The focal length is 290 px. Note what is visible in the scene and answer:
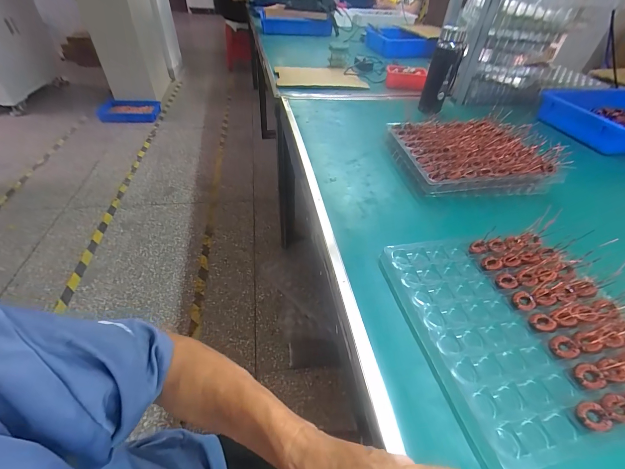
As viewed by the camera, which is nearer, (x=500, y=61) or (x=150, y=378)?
(x=150, y=378)

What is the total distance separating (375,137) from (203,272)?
0.93 metres

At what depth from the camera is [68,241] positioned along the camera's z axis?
133.9 centimetres

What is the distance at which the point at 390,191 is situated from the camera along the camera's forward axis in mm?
597

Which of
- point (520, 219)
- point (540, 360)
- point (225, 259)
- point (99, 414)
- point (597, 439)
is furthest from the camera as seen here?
point (225, 259)

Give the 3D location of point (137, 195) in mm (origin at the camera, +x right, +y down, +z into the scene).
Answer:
(-950, -209, 1588)

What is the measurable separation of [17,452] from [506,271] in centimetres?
54.2

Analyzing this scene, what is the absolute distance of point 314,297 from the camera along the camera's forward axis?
0.98 meters

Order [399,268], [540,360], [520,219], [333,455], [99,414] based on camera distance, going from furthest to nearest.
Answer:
[520,219] > [399,268] > [540,360] > [99,414] > [333,455]

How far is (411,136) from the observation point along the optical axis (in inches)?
28.54

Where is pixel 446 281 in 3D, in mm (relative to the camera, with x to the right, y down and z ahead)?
(190, 67, 417)

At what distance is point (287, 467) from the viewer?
223 mm

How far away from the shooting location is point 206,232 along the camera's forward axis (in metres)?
1.49

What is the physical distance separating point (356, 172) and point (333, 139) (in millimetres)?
158

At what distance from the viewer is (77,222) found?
1.42m

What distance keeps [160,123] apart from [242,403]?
2230 mm

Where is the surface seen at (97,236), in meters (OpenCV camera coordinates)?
(-1.010, 0.011, 1.375)

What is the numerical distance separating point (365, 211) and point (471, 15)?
1.09m

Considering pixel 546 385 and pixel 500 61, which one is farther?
pixel 500 61

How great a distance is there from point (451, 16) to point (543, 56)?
355 mm

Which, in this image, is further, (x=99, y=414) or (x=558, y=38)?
(x=558, y=38)

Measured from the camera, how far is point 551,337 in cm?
36.7

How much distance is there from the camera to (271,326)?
3.722 ft
